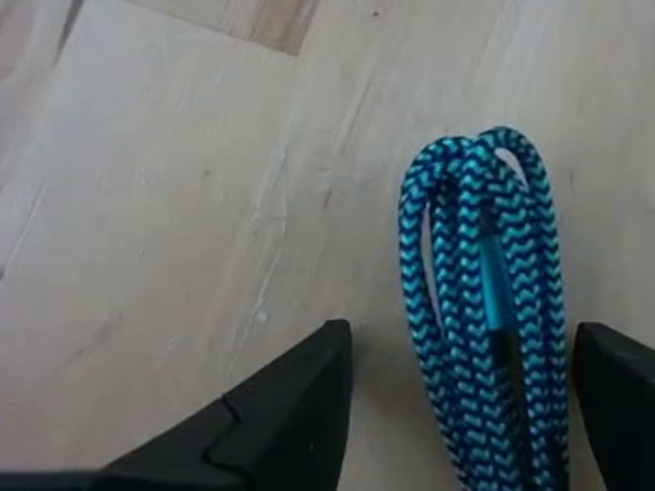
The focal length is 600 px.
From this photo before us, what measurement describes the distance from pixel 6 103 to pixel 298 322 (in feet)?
0.218

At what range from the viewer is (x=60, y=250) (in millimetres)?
113

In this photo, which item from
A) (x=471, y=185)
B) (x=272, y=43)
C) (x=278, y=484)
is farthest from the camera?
(x=272, y=43)

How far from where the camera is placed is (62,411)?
0.109 meters

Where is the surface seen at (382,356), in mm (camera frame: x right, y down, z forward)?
(10, 19, 105)

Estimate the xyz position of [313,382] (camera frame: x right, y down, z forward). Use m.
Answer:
(-0.002, 0.018, 0.081)

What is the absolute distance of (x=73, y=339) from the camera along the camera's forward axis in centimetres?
11.1

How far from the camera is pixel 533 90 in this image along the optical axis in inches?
4.22

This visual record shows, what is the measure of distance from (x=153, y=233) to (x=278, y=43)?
0.041 metres

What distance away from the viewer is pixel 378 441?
103 mm

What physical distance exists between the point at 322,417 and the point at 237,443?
0.020m

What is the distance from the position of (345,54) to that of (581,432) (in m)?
0.080

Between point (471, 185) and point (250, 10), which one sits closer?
point (471, 185)

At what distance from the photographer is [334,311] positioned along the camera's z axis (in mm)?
106

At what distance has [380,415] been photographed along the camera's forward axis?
0.103 meters

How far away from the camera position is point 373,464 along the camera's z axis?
10.3cm

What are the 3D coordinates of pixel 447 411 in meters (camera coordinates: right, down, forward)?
(0.019, 0.026, 0.092)

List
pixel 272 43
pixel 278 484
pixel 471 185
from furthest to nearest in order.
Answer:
pixel 272 43 → pixel 471 185 → pixel 278 484

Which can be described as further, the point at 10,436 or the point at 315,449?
the point at 10,436

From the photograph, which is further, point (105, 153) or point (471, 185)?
point (105, 153)

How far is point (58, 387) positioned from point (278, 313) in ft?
0.129

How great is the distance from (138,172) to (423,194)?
0.052 metres

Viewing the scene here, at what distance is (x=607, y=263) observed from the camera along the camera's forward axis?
0.102 meters
